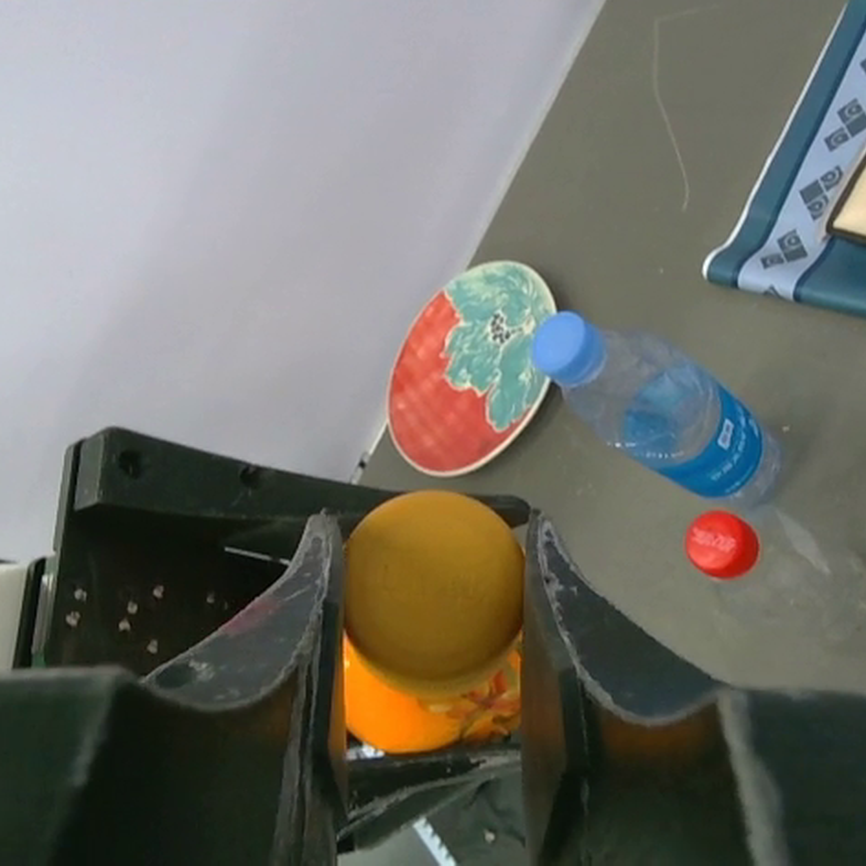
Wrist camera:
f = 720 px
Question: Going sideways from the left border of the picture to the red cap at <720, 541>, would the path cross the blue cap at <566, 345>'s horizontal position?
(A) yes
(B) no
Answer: A

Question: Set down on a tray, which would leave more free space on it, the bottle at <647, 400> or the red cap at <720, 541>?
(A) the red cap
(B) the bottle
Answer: A

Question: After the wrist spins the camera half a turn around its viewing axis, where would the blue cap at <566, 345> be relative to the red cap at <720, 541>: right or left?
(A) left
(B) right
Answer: B

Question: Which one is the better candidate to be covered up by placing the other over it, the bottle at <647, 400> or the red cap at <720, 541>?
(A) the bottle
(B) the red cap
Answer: B

